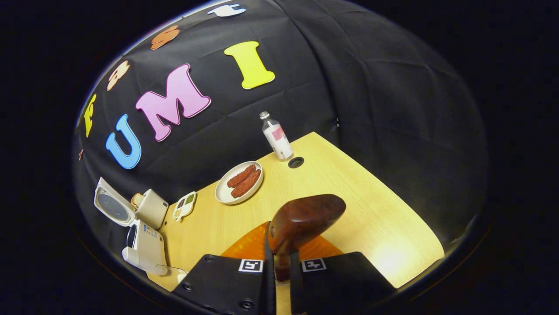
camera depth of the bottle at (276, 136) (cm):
44.3
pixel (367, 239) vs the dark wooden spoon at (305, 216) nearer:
dark wooden spoon at (305, 216)
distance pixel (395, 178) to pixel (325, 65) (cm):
80.8
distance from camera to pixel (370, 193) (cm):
25.6
